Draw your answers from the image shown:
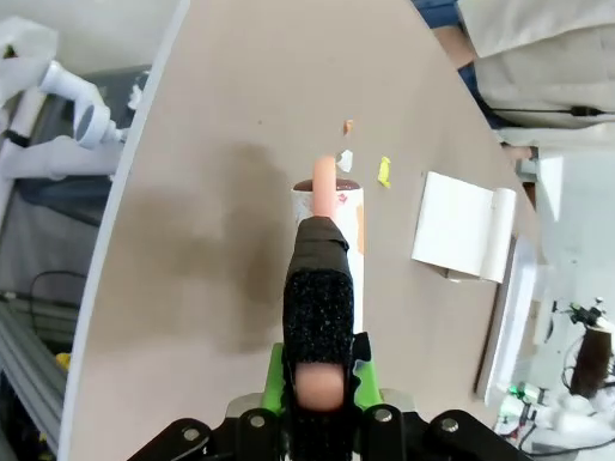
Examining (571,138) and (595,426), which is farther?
(595,426)

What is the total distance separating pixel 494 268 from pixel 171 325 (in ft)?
1.196

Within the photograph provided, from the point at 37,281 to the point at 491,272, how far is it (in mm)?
974

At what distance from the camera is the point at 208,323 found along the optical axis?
26.0 cm

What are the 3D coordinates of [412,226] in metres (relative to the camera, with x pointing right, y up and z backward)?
(0.114, 0.004, -0.463)

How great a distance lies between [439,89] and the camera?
1.619 feet

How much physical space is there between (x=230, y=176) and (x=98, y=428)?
169mm

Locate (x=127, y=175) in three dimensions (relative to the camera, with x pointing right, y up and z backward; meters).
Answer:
(-0.093, 0.028, -0.210)

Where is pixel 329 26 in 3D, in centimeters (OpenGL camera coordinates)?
(1.9, 16.3, -32.2)

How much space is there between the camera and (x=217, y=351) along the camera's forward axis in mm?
268

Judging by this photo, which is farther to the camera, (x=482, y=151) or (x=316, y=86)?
(x=482, y=151)

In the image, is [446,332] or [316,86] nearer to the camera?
[316,86]

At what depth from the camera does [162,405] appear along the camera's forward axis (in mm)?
237

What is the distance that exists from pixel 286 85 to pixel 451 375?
1.790 feet

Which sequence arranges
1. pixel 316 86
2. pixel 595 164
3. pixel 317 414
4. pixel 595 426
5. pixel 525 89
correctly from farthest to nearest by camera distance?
1. pixel 595 164
2. pixel 595 426
3. pixel 525 89
4. pixel 316 86
5. pixel 317 414

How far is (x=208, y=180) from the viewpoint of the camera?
0.250 m

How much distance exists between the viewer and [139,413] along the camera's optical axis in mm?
225

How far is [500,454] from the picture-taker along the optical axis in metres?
0.085

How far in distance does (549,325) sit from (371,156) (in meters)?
2.648

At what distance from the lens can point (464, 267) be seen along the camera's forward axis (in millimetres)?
469

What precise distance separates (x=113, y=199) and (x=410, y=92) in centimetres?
33.3

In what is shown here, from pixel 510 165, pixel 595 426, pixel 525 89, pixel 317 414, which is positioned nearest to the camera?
pixel 317 414

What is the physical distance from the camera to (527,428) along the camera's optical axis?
71.95 inches
